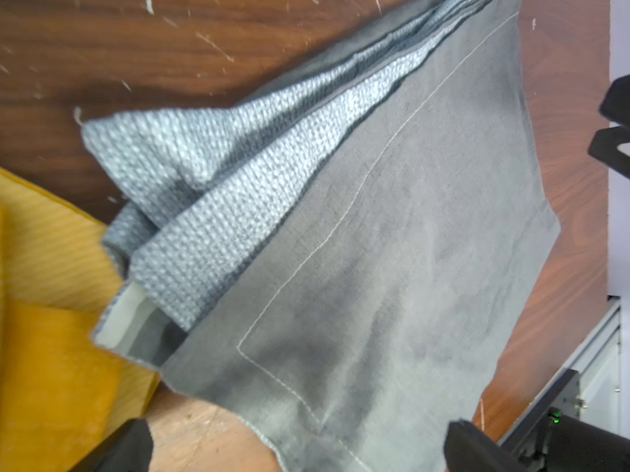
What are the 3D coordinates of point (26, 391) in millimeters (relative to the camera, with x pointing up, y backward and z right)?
(-46, -86, -91)

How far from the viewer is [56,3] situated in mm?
93

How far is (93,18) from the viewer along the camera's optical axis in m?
0.099

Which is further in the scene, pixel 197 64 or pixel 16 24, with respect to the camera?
pixel 197 64

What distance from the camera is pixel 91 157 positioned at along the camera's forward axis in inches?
3.88

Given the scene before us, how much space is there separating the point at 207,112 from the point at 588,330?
0.553 m

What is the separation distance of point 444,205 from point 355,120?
0.083 meters

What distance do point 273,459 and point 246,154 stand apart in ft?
0.451

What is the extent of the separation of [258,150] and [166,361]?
0.087 metres

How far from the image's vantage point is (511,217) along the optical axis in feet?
0.856

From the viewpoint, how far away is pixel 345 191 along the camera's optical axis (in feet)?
0.476

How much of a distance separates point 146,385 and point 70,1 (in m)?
0.128

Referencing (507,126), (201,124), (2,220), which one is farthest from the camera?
(507,126)

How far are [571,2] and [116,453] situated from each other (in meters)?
0.508

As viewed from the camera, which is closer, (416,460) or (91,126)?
(91,126)

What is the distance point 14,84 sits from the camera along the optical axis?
3.43 inches

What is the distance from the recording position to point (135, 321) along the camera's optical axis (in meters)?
0.101

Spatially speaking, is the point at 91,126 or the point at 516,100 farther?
the point at 516,100

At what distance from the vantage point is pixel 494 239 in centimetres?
24.2

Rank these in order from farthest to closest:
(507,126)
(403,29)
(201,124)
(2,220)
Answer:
1. (507,126)
2. (403,29)
3. (201,124)
4. (2,220)

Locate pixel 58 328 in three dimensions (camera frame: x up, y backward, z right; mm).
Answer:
(-28, -90, -83)

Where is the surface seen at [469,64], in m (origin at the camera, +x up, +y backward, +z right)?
(0.108, -0.208, 0.103)

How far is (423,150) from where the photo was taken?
0.589 ft
